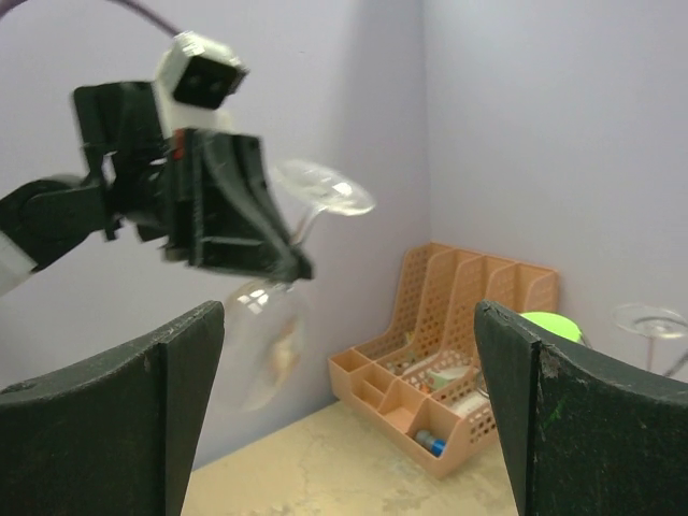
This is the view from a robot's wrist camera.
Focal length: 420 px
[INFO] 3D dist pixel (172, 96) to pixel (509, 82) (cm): 66.1
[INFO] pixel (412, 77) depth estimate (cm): 89.6
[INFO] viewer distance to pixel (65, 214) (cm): 31.8
